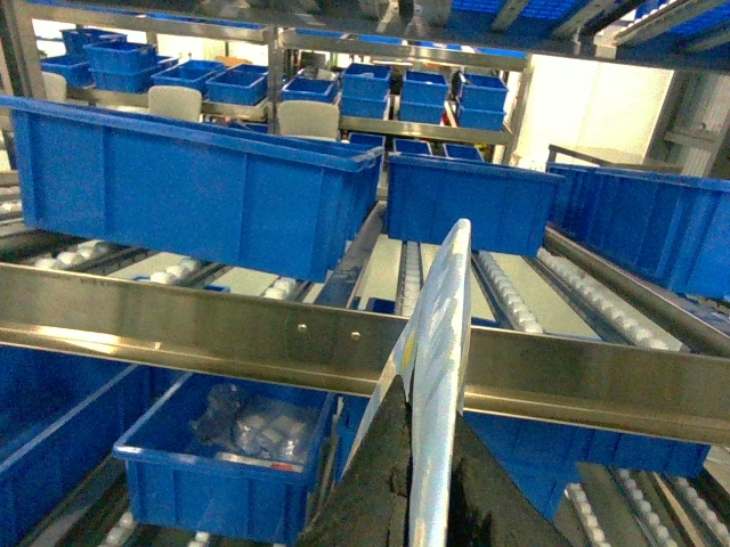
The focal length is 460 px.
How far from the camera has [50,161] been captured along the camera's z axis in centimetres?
62.6

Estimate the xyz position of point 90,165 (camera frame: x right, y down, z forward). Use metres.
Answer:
(-0.390, -0.163, 0.621)

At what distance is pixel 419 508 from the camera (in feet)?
0.237

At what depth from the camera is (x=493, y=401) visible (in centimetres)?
49.4

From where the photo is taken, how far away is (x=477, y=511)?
0.064 metres

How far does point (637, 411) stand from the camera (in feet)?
1.622

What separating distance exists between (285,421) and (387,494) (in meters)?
1.164

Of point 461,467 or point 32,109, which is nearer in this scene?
point 461,467

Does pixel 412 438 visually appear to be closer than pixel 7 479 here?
Yes

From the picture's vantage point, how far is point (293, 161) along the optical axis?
0.565 metres

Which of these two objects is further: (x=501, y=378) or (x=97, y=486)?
(x=97, y=486)

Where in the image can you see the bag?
(439, 331)

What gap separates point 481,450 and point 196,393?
111.5 cm

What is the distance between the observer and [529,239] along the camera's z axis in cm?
90.8

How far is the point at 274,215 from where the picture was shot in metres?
0.607

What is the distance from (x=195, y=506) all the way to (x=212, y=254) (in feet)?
1.740

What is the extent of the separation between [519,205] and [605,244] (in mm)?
217

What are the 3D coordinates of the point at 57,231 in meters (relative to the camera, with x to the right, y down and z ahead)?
(-0.462, -0.077, 0.660)
